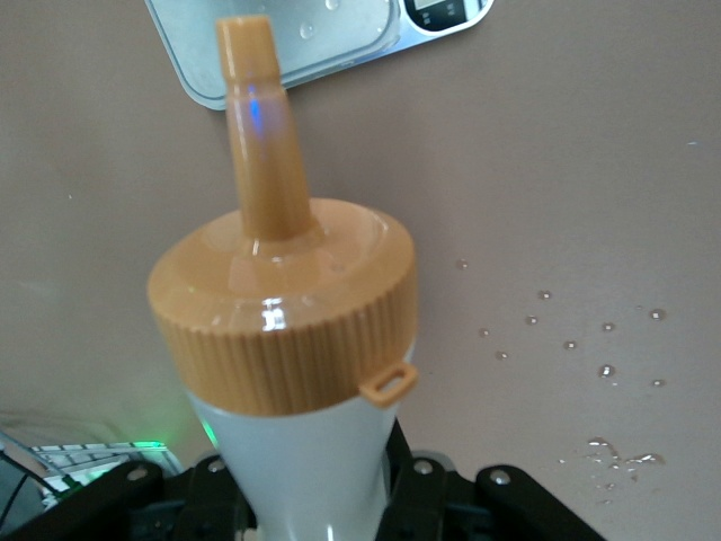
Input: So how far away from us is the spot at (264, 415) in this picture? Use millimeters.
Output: 72 mm or so.
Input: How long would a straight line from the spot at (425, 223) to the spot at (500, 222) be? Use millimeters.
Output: It's about 56 mm.
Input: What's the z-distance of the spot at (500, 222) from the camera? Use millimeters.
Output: I'd say 325 mm.
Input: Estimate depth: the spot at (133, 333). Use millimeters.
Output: Depth: 450 mm.
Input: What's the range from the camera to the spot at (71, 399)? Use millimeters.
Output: 526 mm or so.
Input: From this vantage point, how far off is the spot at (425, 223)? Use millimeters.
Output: Depth: 336 mm.
